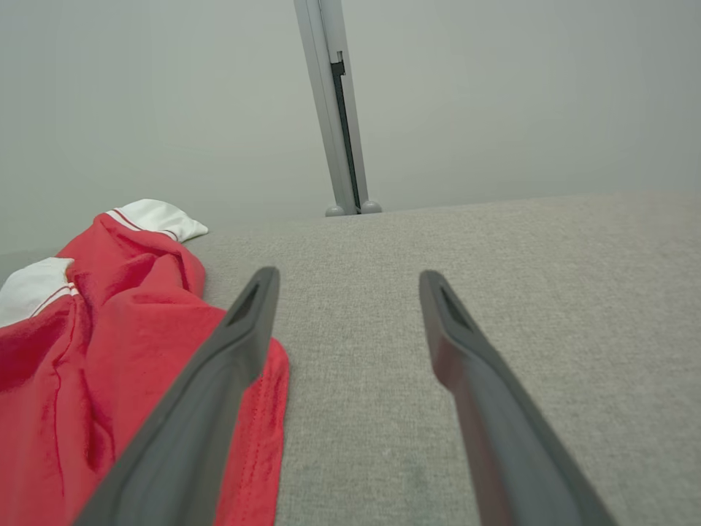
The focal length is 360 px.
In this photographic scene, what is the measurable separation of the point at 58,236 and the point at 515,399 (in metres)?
1.031

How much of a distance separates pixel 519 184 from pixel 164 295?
583mm

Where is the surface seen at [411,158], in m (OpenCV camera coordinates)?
(0.103, -0.178, 0.605)

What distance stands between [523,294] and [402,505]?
147 millimetres

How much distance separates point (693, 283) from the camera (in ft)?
0.706

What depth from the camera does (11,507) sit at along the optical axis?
153mm

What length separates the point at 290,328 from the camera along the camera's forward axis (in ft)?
0.768

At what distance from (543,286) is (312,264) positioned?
17.2cm

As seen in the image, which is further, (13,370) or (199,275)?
(199,275)

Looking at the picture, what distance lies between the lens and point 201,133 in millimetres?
624

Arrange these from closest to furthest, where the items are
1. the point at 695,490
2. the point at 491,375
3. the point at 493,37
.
the point at 491,375 → the point at 695,490 → the point at 493,37

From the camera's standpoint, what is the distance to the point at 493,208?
0.353m

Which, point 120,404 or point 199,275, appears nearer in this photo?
point 120,404

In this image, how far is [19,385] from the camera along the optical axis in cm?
20.5

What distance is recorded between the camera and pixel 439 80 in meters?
0.531

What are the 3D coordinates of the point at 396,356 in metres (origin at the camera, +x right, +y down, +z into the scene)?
(0.026, 0.053, 0.202)

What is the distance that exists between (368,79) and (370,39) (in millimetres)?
54

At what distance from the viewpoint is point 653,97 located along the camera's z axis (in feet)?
1.635

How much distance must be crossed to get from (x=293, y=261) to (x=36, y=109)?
0.691 metres

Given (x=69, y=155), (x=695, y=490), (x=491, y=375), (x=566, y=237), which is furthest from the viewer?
(x=69, y=155)

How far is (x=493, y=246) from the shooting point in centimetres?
28.1

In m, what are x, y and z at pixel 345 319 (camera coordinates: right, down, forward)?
(-0.004, 0.037, 0.232)
